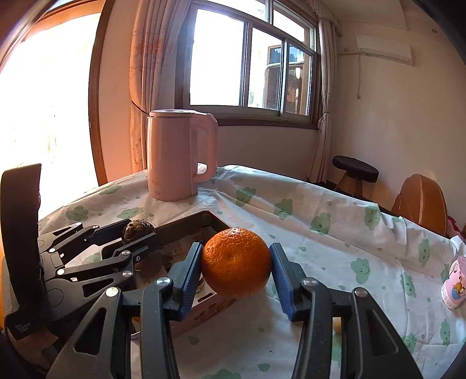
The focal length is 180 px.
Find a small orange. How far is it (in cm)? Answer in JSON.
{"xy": [236, 261], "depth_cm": 9.5}
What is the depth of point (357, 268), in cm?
24.8
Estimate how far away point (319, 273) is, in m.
0.246
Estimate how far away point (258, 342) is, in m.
0.155
